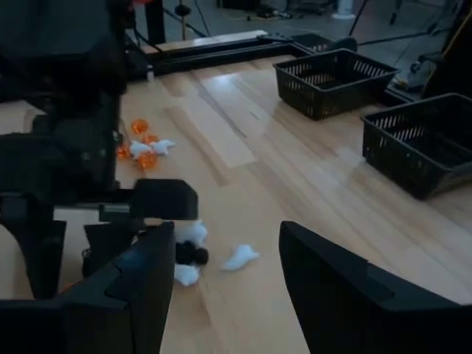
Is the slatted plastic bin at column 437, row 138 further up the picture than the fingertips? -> Yes.
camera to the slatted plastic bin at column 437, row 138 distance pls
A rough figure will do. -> About 0.41 m.
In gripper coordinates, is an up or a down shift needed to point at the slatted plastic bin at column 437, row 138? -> Down.
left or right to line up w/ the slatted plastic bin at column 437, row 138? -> Right.
